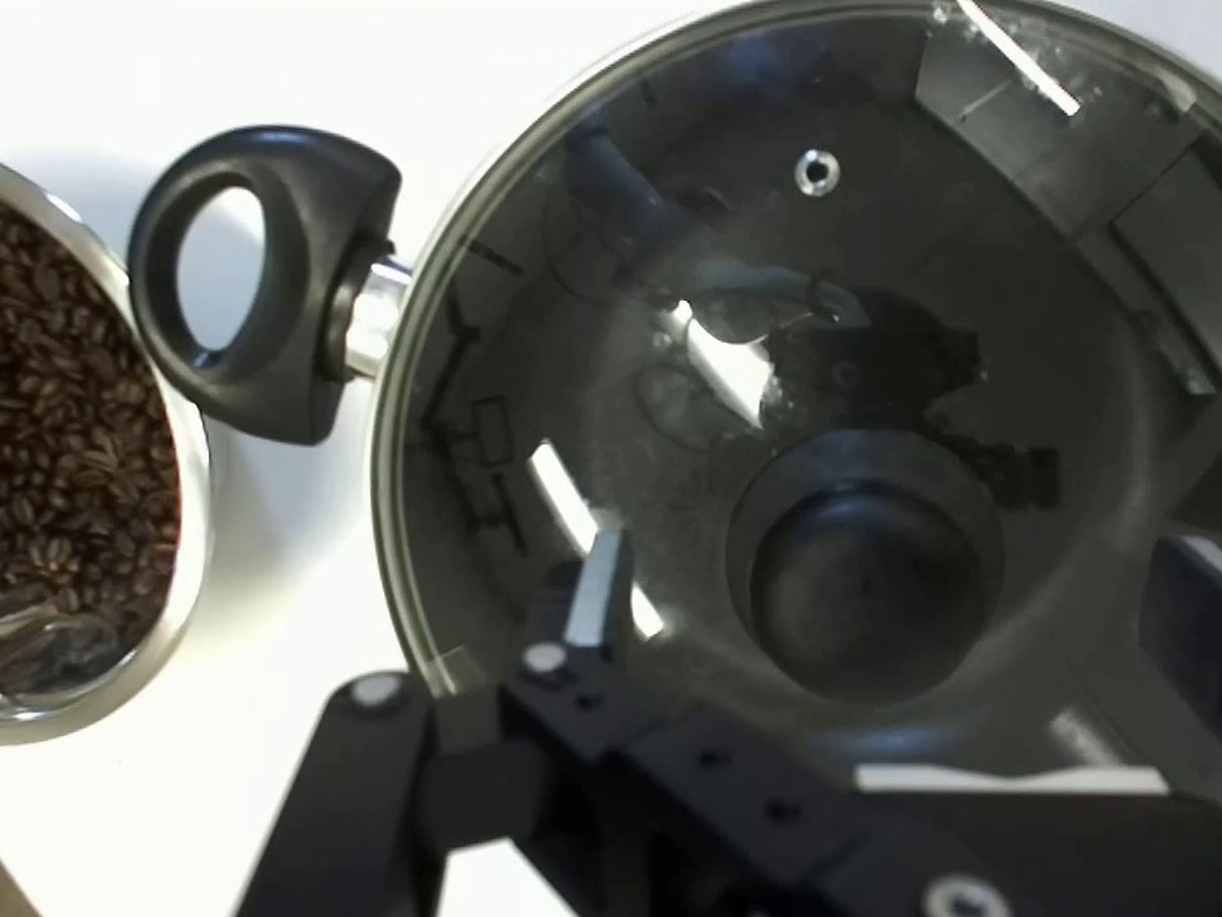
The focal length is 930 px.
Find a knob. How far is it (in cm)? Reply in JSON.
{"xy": [870, 592], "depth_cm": 17.5}
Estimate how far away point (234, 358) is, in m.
0.233
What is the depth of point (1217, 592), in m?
0.139
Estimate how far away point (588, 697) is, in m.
0.109
